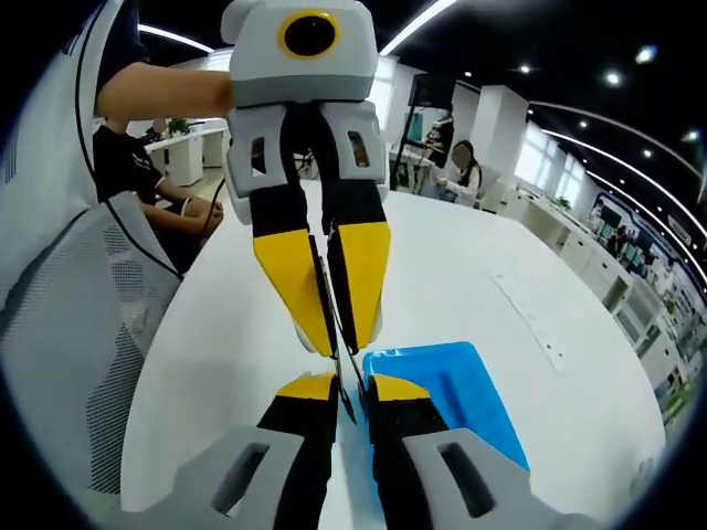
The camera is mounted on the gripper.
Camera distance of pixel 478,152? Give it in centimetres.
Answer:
335.0 centimetres or so.
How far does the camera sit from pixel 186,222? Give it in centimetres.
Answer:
The camera is 60.5 centimetres from pixel 186,222.
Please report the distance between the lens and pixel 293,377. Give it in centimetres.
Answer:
Pixel 293,377 sits about 21.1 centimetres away.
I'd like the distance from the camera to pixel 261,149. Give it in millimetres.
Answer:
I'd estimate 92 millimetres.
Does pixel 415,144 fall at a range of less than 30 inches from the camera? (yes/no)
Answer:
no
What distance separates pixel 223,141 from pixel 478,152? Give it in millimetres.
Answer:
About 4395 millimetres.
